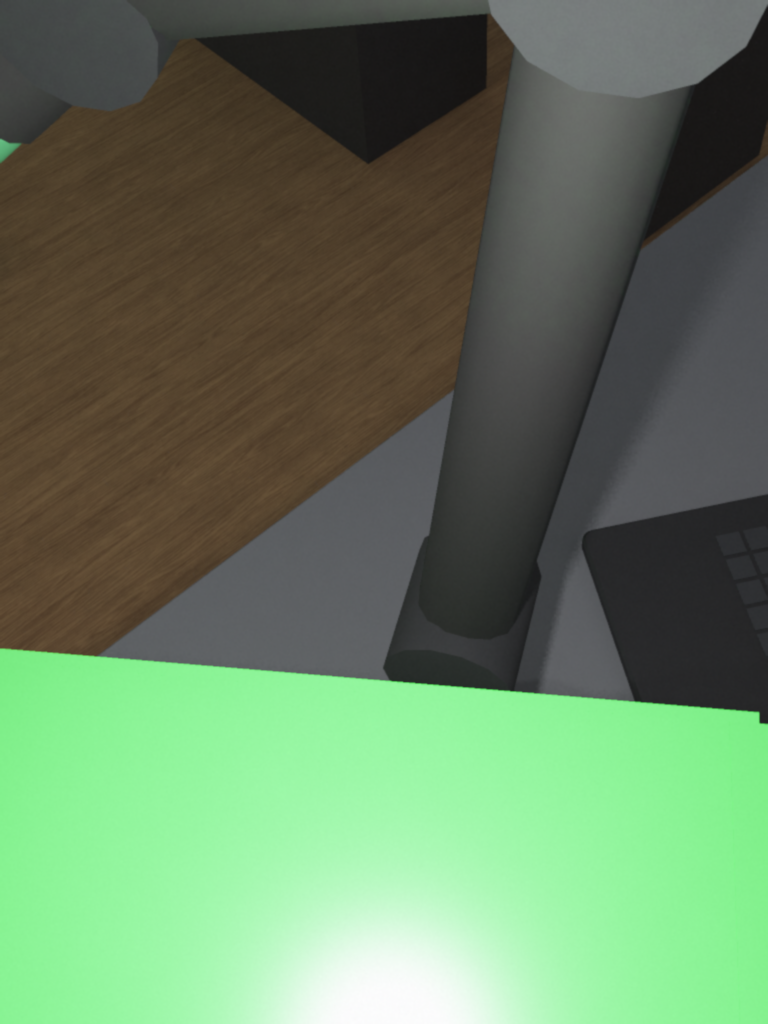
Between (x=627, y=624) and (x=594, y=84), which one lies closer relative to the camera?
(x=594, y=84)

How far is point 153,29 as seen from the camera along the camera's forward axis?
399mm

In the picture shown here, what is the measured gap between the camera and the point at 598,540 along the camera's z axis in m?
0.824

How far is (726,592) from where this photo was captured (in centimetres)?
79.6

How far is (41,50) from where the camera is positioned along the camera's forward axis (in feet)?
1.372

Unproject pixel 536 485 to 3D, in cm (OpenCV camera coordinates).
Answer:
(5.8, -1.0, 46.2)

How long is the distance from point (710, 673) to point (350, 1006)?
515mm

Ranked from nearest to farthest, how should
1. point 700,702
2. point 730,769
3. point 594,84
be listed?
point 594,84
point 730,769
point 700,702

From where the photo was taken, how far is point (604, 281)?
368mm

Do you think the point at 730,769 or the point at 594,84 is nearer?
the point at 594,84

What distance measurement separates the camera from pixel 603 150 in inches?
12.66

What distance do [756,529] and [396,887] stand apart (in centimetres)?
57.1

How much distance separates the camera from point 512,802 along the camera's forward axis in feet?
1.057

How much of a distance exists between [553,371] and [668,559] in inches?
17.26

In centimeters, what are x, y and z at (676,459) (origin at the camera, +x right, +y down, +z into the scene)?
(20.9, -3.7, 87.1)

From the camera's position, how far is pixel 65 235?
2.263m

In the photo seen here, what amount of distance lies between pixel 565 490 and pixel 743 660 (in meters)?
0.174

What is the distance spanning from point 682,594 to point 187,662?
1.075ft

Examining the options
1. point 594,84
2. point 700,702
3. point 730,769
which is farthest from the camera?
point 700,702

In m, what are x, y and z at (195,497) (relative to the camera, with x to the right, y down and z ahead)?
(-0.296, -0.023, 1.917)

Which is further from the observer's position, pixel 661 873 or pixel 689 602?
pixel 689 602

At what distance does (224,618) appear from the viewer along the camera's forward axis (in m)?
0.822
